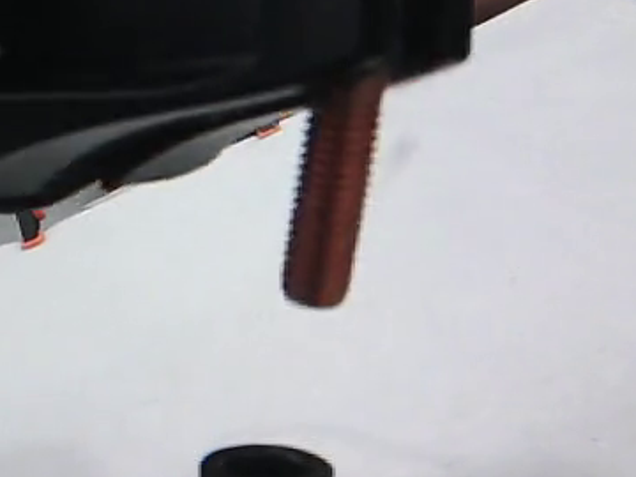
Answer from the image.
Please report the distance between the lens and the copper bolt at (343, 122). 10.0 cm
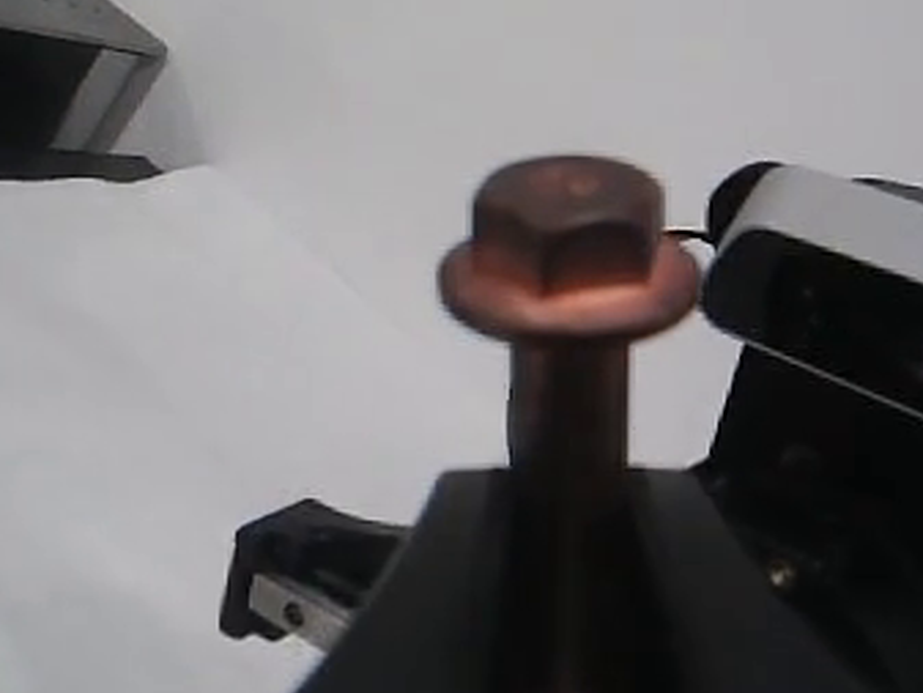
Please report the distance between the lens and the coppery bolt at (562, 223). 9.5 cm
